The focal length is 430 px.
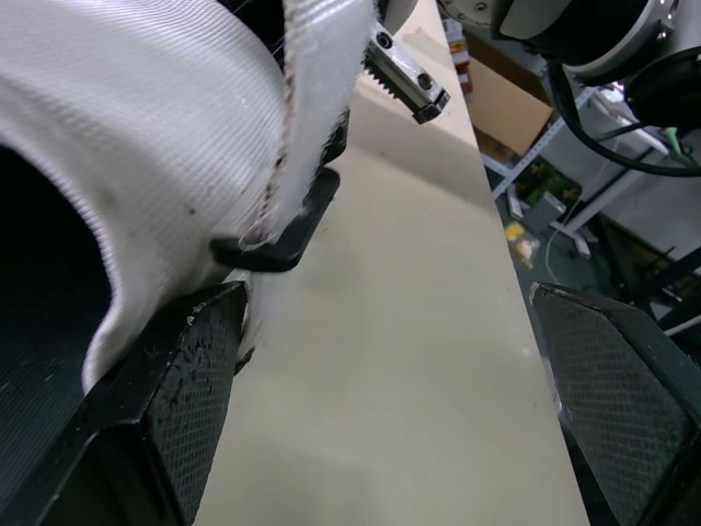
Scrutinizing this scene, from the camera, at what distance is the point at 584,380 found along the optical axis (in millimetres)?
79

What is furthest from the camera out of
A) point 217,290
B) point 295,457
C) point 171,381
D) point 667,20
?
point 667,20

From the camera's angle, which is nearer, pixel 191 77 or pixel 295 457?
pixel 191 77

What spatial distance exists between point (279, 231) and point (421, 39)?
39.7 cm

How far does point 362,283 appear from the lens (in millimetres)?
182

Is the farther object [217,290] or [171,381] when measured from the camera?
[217,290]

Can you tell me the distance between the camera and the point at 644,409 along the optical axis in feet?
0.20

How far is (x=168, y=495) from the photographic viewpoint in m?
0.06

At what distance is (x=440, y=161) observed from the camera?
0.28 metres

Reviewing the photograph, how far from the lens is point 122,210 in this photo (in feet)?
0.20

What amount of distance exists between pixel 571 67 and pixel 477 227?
4.01 inches

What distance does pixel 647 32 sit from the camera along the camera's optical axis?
209 mm

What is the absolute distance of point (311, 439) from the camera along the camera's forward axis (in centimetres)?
13.3

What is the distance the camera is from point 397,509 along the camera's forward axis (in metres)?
0.13

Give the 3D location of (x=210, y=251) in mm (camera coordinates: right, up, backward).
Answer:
(-26, 2, -81)

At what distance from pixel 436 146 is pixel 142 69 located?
240 millimetres

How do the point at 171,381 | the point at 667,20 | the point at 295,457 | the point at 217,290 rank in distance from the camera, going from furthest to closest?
the point at 667,20, the point at 295,457, the point at 217,290, the point at 171,381

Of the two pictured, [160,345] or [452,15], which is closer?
[160,345]

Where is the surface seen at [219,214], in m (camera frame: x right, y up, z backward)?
(-0.024, 0.009, -0.078)

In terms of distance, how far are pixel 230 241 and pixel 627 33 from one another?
9.12 inches

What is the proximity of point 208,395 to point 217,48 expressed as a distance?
0.235 feet

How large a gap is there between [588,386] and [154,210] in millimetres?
80

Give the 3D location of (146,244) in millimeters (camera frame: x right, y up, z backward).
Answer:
(-31, 3, -66)
